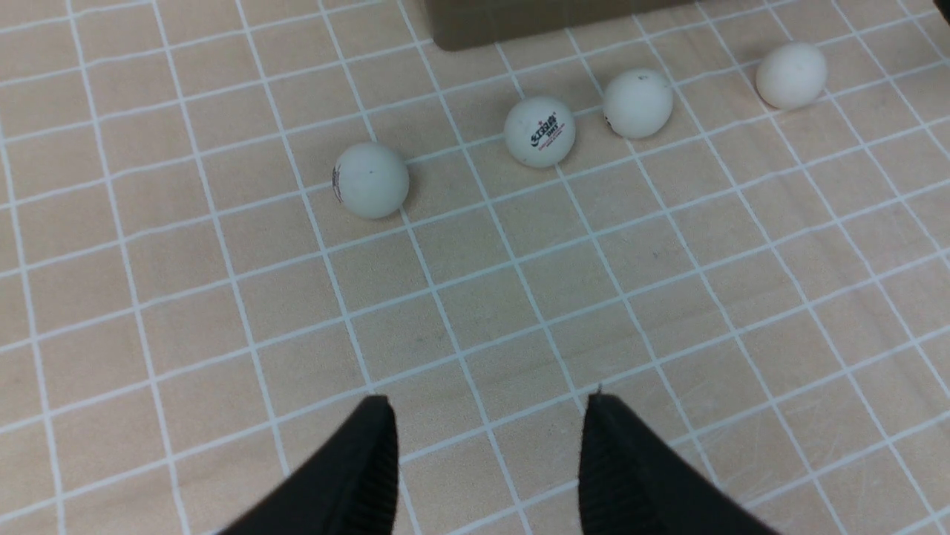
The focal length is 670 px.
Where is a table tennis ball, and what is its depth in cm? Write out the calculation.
Location: (539, 123)
Edges: (539, 96), (539, 168)
Apparent span = 168 - 96 = 72 px
Actual span: about 3.8 cm
Distance = focal length * actual span / apparent span = 670 * 3.8 / 72 = 35.4 cm
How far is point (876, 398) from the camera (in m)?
0.355
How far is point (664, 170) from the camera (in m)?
0.400
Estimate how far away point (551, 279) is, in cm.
36.6
